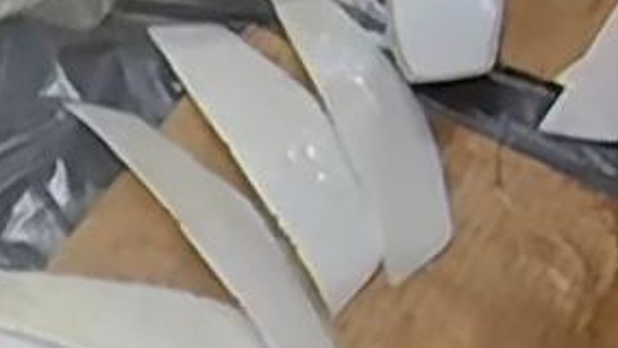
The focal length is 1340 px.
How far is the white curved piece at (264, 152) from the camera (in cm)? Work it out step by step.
Endpoints: (175, 24), (354, 299)
Real size: about 14.2 cm
Apparent size = sqrt((354 - 175)^2 + (299 - 24)^2) = 328 px
Depth = focal length * real size / apparent size = 1340 * 14.2 / 328 = 58.0 cm
